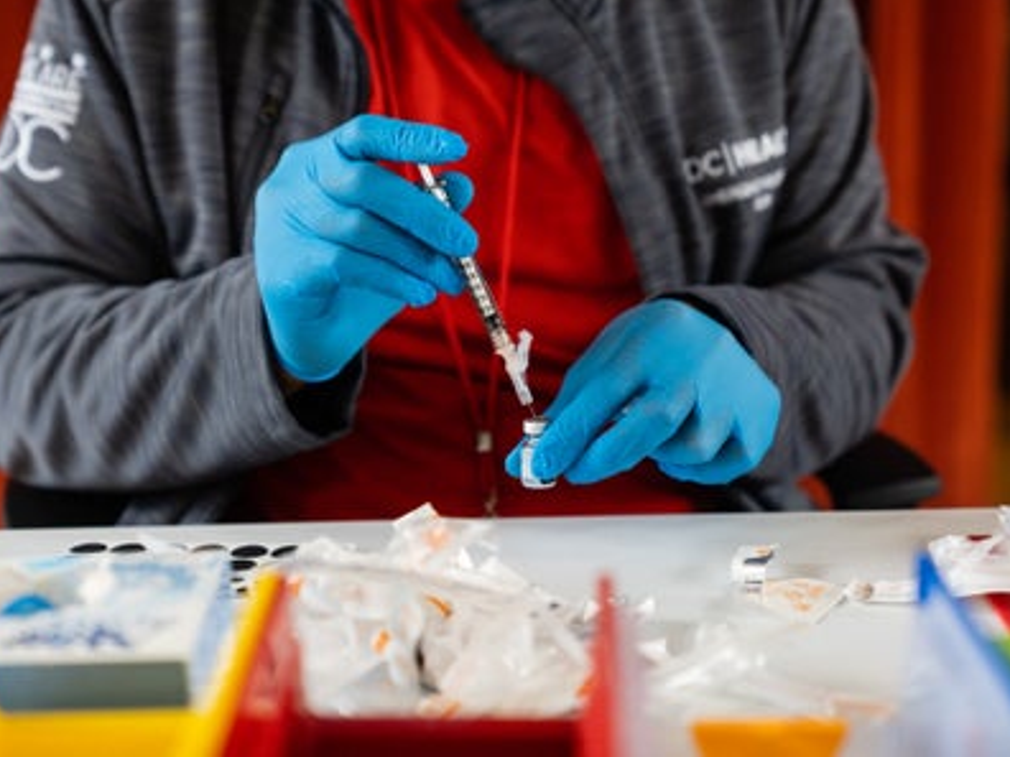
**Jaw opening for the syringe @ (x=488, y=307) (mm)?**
10 mm

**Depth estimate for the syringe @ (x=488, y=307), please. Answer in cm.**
112.2 cm

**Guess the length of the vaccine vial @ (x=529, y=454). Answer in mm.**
36 mm

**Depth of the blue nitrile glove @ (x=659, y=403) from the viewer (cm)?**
116.1 cm

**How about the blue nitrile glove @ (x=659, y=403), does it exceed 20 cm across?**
no

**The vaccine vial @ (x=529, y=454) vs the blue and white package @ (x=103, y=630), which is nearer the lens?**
the blue and white package

